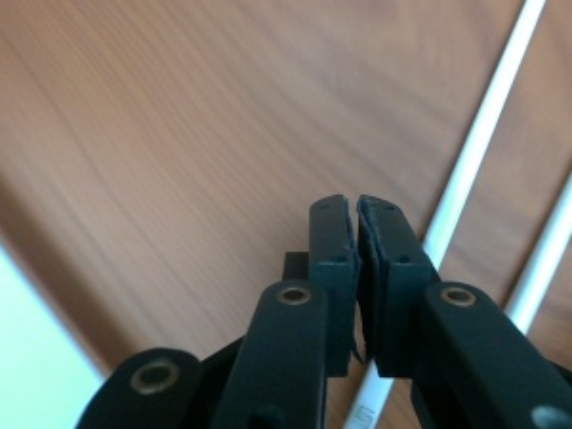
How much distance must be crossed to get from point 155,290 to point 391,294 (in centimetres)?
7.2

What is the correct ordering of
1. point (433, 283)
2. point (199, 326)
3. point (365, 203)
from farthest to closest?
point (199, 326)
point (365, 203)
point (433, 283)

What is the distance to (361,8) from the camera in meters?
0.13

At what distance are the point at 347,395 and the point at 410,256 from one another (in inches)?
2.34

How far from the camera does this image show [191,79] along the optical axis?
0.13m

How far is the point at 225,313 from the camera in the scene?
11.8 cm

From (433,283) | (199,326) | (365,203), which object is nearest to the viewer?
(433,283)

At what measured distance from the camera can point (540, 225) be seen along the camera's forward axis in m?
0.12

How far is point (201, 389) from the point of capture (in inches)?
2.25

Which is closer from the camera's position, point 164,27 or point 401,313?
point 401,313

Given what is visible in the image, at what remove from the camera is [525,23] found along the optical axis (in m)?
0.13

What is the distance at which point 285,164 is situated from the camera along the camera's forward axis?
0.12m

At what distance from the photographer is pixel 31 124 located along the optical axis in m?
0.12

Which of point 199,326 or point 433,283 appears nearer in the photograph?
point 433,283

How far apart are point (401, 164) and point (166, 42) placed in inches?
3.14

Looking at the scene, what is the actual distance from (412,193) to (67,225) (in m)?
0.10

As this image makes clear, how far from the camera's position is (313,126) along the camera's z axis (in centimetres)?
12.4

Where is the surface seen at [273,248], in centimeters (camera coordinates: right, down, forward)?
(-0.3, 1.0, 12.0)

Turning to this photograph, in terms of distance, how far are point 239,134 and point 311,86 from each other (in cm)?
2.6

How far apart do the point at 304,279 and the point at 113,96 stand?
0.09 metres

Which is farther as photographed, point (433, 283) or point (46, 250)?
point (46, 250)

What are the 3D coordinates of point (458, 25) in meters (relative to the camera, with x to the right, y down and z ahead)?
(0.055, -0.060, 0.127)

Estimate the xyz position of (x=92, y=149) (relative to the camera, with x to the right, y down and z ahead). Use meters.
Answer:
(-0.056, -0.019, 0.124)
